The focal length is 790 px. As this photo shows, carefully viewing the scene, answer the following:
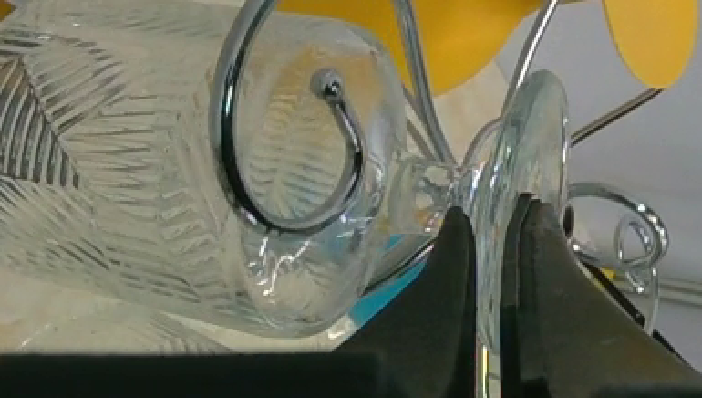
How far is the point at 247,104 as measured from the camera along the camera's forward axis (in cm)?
15.2

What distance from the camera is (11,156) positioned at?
17.1cm

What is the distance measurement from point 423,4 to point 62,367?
0.895ft

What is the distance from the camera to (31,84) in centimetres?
17.1

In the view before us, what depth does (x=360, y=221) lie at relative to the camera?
16.4 cm

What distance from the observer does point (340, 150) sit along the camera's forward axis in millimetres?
158

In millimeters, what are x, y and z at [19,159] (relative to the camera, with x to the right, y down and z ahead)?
(-64, -8, 170)

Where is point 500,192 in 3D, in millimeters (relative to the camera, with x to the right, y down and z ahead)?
(27, -1, 141)

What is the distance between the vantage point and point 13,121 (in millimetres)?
171

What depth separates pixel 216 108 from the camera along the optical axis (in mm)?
151

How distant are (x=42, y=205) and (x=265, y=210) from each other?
0.156ft

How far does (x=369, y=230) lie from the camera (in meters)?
0.17

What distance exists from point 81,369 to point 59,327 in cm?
49.2

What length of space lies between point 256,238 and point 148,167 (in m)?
0.02

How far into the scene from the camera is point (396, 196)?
16.4 centimetres

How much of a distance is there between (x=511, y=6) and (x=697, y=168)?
2.186 ft

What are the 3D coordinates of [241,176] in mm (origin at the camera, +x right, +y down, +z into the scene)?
(-19, -5, 152)
